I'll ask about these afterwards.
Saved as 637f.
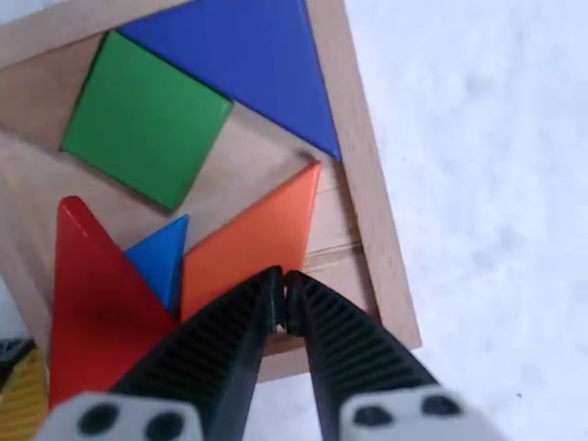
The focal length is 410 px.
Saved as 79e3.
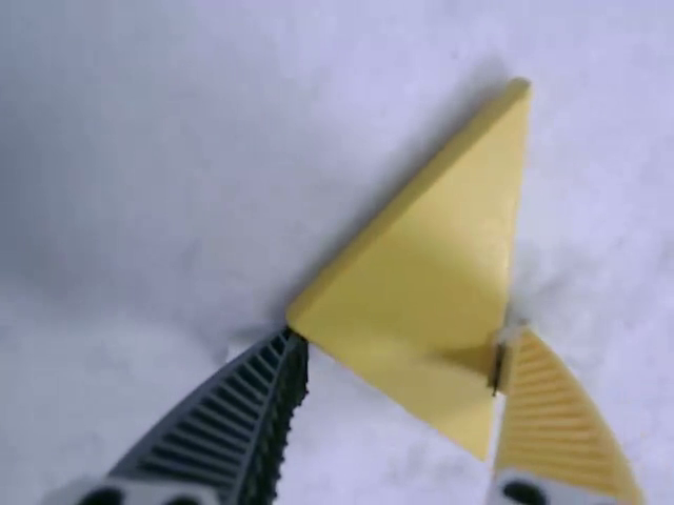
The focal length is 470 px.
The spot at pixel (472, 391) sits 12.2 cm from the camera.
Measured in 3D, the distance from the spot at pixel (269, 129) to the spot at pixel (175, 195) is 2.5 cm.
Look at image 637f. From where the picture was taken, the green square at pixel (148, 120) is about 11.5 cm away.
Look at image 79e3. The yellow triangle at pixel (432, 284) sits 10.9 cm from the camera.
